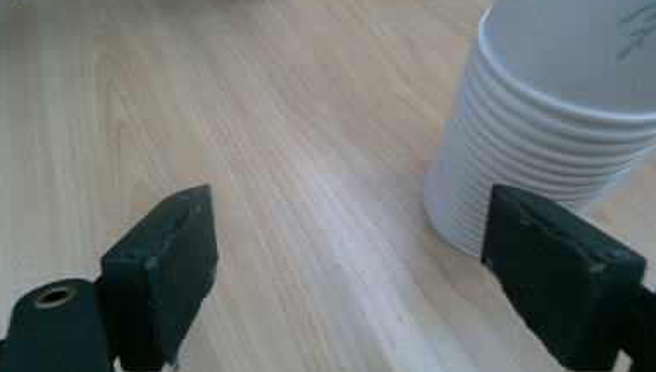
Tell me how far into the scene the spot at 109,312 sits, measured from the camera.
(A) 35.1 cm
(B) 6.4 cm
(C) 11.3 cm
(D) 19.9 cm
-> (B) 6.4 cm
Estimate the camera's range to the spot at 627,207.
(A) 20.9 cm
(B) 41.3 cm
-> (A) 20.9 cm
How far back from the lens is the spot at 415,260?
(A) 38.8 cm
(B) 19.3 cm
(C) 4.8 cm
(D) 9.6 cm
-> (B) 19.3 cm
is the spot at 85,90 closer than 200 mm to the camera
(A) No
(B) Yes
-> (A) No
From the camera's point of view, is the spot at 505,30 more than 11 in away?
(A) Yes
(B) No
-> (B) No
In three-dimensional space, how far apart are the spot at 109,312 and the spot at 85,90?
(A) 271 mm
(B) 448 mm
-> (A) 271 mm
